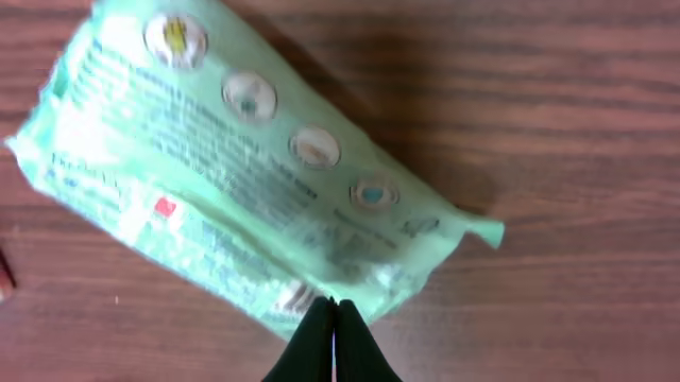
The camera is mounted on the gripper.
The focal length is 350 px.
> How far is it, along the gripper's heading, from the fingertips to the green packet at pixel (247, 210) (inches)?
0.5
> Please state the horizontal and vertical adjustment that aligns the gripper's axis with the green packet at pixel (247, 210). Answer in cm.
left 2.4, then up 2.7
